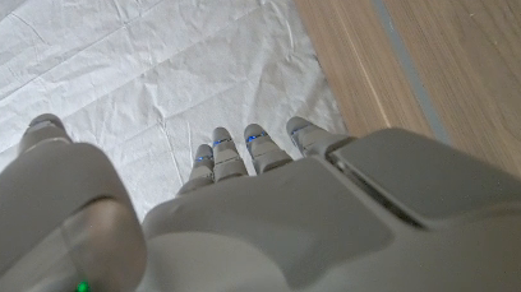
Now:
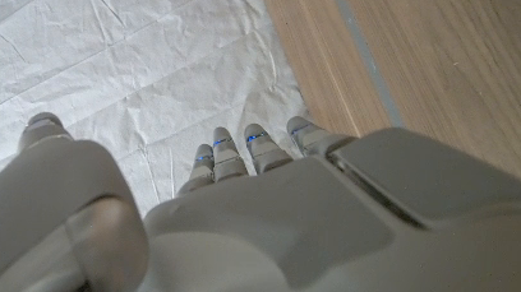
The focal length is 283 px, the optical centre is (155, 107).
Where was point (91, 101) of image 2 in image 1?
[109, 78]
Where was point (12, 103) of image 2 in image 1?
[35, 84]
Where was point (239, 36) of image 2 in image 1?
[255, 7]
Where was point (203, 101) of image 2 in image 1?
[220, 74]
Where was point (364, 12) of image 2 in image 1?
out of view
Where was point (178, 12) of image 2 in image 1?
out of view
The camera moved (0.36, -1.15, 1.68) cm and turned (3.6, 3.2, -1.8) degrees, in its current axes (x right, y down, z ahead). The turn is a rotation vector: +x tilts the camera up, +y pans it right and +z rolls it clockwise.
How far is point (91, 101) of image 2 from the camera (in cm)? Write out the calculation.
Match in image 1: (109, 78)
Lens distortion: small
With the camera's turn undone = (109, 78) rotated by (-3.6, -3.2, 1.8) degrees = (94, 94)
Shift in y = 94 - 101 = -7 px, too small to triangulate
Depth by eye ≈ 65.3 cm
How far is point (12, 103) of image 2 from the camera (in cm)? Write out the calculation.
Match in image 1: (35, 84)
Lens distortion: small
With the camera's turn undone = (35, 84) rotated by (-3.6, -3.2, 1.8) degrees = (17, 97)
Shift in y = 97 - 103 = -6 px, too small to triangulate
Depth by eye ≈ 70.8 cm
